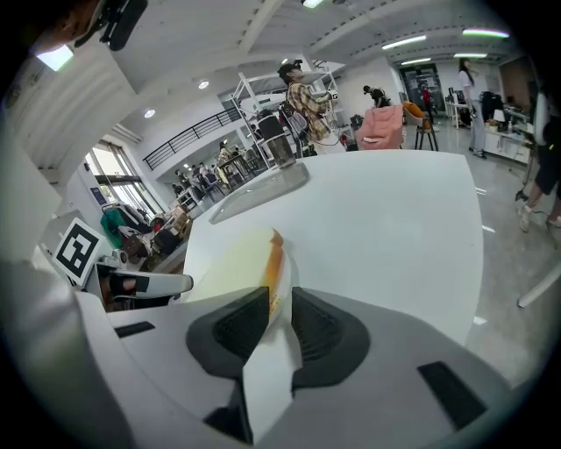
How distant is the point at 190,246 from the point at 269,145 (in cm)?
47.7

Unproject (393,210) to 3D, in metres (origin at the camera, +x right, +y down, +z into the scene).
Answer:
(0.149, -0.015, 0.144)

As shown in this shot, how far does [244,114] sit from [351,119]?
462.1 cm

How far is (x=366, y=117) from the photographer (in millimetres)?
1561

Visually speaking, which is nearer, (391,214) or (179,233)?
(391,214)

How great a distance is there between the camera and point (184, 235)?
230.0cm

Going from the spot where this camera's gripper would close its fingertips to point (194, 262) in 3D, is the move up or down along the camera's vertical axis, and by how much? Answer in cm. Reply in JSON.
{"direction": "down", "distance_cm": 4.3}

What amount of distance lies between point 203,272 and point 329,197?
28.0 centimetres

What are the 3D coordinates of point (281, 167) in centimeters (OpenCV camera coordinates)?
(0.7, -23.9, 54.8)

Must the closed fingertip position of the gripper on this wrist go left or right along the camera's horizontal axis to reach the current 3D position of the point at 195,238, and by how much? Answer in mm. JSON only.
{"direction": "left", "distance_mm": 283}

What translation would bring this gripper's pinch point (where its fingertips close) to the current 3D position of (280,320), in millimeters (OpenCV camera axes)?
(7, 40, 2)

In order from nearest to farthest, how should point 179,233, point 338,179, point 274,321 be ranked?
point 274,321 < point 338,179 < point 179,233

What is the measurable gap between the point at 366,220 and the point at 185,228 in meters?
3.23

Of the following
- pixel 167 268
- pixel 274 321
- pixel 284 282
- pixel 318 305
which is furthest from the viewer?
pixel 167 268

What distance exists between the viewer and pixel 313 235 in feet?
0.59

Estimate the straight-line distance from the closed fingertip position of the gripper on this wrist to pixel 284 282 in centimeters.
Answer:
3.2

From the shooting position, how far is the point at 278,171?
57.0 cm

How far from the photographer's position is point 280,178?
1.500ft

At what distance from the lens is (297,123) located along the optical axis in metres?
1.10

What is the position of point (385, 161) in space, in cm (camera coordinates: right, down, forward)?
(24.7, -14.2, 24.7)

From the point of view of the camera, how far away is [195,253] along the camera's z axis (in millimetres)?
311

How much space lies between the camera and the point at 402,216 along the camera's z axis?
0.13m

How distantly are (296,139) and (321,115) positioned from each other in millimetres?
343

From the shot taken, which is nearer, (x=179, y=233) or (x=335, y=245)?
(x=335, y=245)

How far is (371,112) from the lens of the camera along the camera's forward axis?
1499mm

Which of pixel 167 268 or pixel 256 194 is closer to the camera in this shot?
pixel 256 194

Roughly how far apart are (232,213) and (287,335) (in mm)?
348
